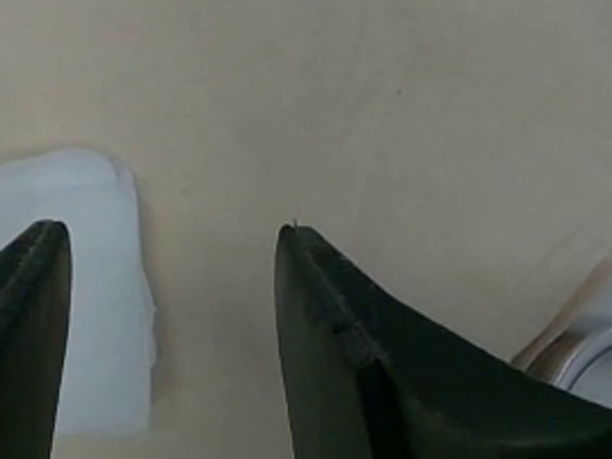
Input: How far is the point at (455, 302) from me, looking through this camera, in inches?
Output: around 10.3 in
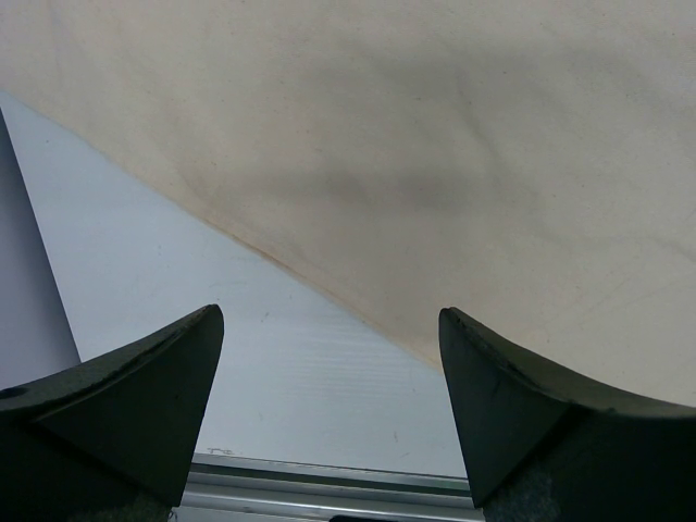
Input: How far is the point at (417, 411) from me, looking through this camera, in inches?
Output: around 11.2 in
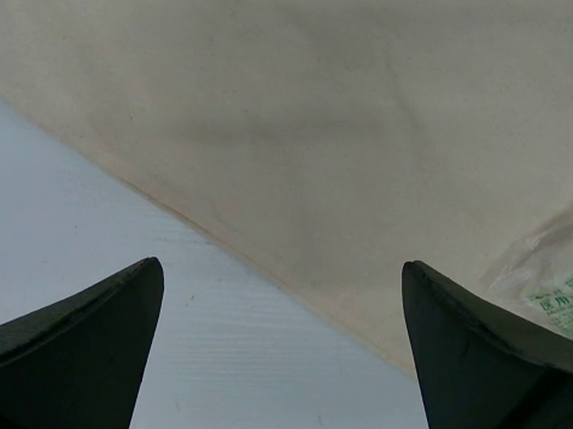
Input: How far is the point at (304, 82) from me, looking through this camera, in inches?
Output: around 9.1 in
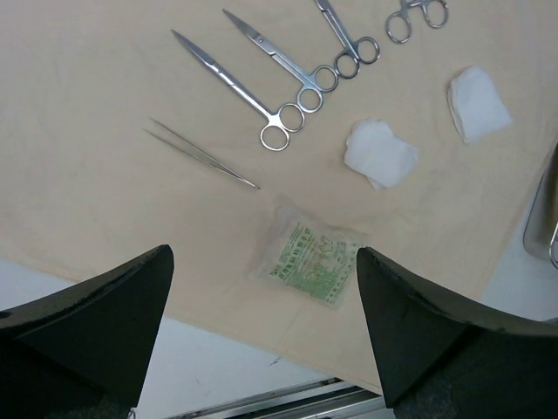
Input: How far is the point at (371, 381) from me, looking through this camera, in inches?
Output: around 16.3 in
